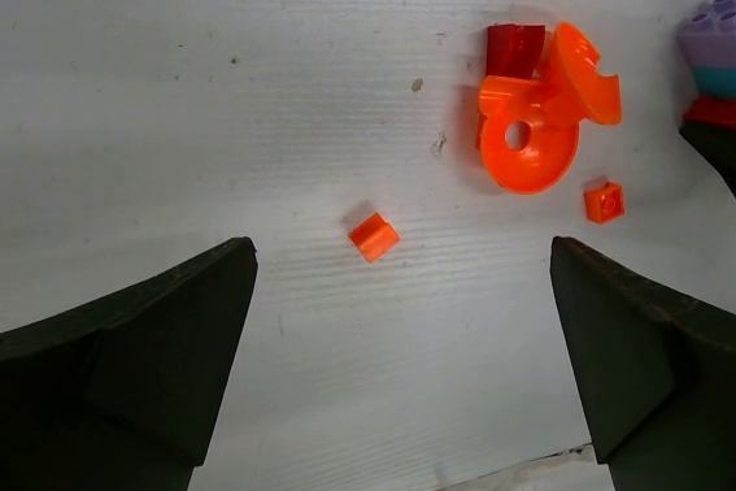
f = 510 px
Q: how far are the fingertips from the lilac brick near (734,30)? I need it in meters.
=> 0.185 meters
